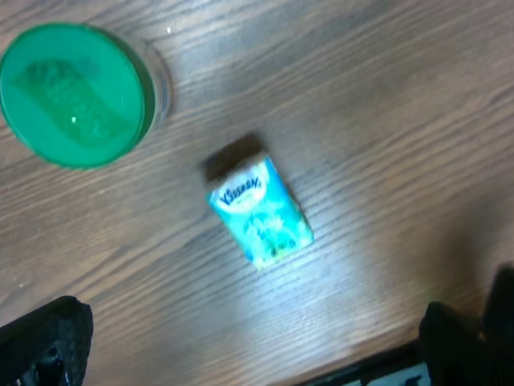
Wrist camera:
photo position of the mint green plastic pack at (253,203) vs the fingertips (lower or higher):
higher
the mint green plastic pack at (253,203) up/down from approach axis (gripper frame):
4 cm down
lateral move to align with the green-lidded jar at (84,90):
8 cm to the left
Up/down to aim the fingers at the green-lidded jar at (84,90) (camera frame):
up
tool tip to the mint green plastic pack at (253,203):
15 cm
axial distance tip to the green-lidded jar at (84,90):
9 cm
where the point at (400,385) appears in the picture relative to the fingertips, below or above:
below
